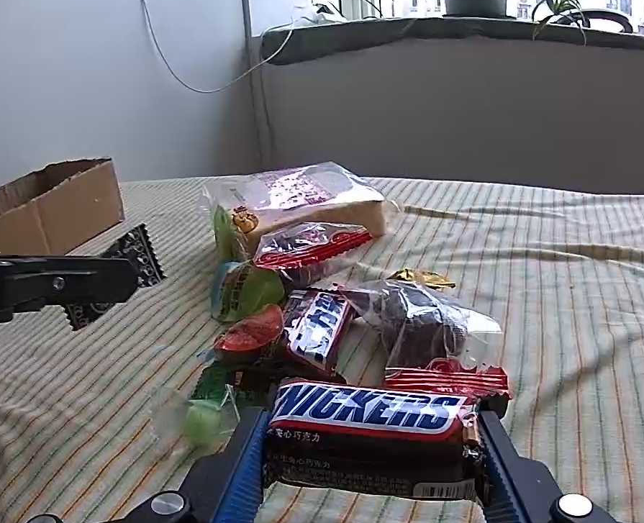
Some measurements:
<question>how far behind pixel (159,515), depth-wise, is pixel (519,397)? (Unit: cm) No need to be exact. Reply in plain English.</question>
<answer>Around 9 cm, I think.</answer>
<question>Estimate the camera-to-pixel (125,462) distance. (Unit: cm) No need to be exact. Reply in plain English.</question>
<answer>Roughly 15 cm.</answer>
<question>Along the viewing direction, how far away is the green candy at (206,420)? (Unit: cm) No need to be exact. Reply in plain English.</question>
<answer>About 15 cm from the camera.</answer>
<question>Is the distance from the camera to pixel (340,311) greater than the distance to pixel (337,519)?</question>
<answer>Yep.</answer>
